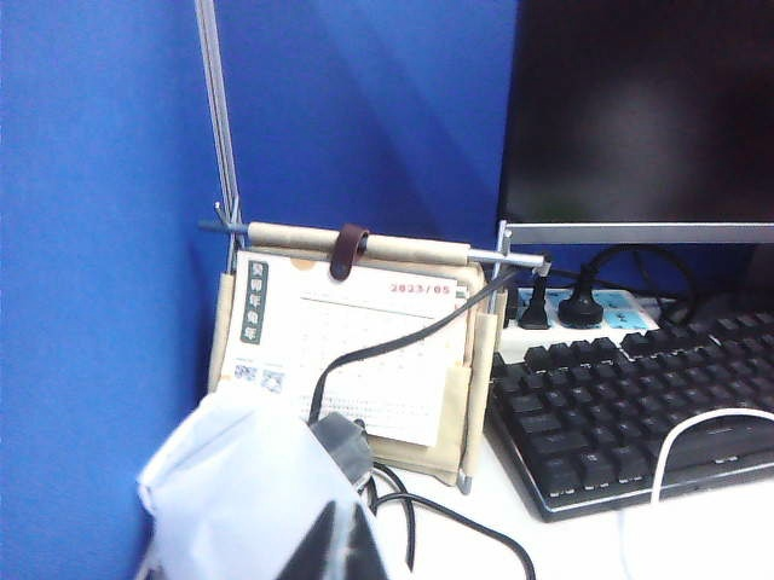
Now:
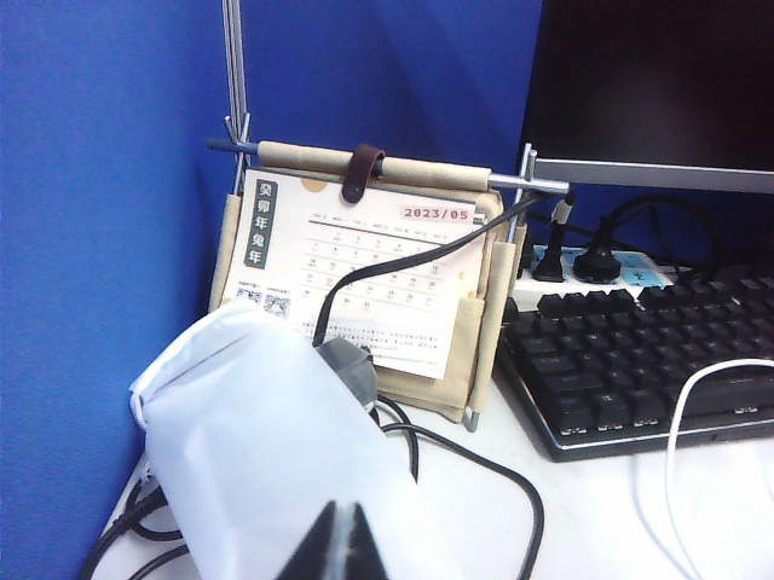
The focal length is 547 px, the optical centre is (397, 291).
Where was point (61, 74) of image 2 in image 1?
[60, 210]
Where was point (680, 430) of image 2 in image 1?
[663, 485]
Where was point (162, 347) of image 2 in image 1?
[165, 429]
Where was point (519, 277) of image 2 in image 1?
[506, 329]
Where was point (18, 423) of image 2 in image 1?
[37, 543]
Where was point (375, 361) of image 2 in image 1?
[369, 432]
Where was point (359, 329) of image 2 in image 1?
[353, 400]
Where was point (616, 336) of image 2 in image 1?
[599, 389]
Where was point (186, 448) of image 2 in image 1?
[193, 545]
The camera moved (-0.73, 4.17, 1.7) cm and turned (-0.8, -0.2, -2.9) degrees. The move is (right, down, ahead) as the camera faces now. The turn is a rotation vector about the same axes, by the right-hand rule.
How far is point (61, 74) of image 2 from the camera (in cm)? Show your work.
Same point in image 1: (60, 210)
Lens distortion: small
Corrected for the turn = (60, 210) rotated by (0.8, 0.2, 2.9) degrees = (67, 185)
Shift in y = 185 - 74 = 111 px
Pixels from centre = 185 - 291 = -106 px
Depth = (focal length * move down - pixels from centre * move ahead) / shift = (547 * 4.17 - (-106) * 1.7) / 111 = (2280.99 - (-180.2)) / 111 = 2461.19 / 111 = 22.2 cm
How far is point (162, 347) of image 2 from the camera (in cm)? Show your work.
Same point in image 1: (165, 429)
Lens distortion: small
Corrected for the turn = (165, 429) rotated by (0.8, 0.2, 2.9) degrees = (162, 409)
Shift in y = 409 - 347 = 62 px
Pixels from centre = 409 - 291 = 118 px
Depth = (focal length * move down - pixels from centre * move ahead) / shift = (547 * 4.17 - 118 * 1.7) / 62 = (2280.99 - 200.6) / 62 = 2080.39 / 62 = 33.6 cm
